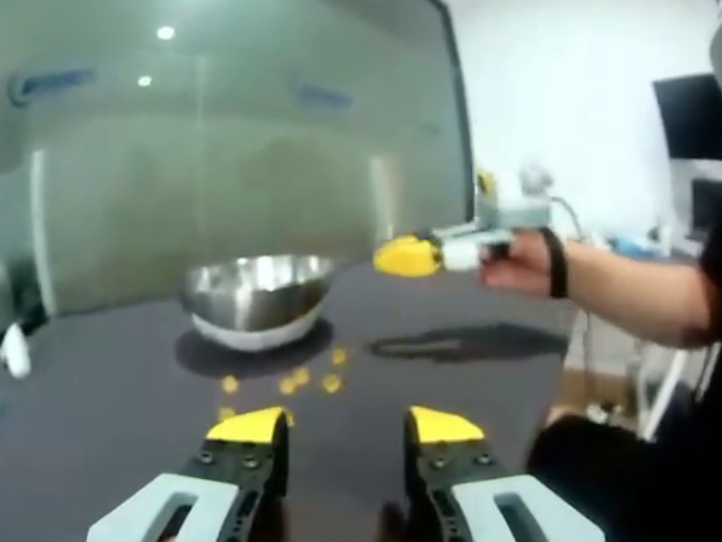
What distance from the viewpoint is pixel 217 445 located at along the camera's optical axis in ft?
0.233

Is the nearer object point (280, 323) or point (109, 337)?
point (280, 323)

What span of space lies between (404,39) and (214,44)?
0.879 metres

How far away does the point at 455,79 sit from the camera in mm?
1339

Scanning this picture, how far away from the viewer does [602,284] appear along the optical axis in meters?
0.234

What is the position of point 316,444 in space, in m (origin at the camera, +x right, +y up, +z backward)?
(-0.030, -0.121, -0.185)

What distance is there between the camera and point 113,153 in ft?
1.500

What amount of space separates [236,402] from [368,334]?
0.189 meters

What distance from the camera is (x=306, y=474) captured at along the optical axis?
157 mm

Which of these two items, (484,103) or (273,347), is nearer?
(273,347)

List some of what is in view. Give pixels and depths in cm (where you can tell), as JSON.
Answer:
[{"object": "glass wall", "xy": [210, 134]}, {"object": "desk", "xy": [96, 407]}, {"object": "QQ candies", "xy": [297, 381], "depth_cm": 26.6}, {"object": "stainless steel bowl", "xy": [254, 295], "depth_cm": 26.1}]

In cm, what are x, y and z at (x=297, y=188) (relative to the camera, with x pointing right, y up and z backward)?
(-17.7, 23.1, -81.6)

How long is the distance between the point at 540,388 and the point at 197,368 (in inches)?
13.42

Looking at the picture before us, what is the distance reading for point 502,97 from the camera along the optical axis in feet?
4.138

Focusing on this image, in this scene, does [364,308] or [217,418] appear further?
[364,308]

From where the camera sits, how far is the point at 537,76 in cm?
109.7

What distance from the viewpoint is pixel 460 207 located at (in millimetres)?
1454

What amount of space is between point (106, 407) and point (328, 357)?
0.796ft
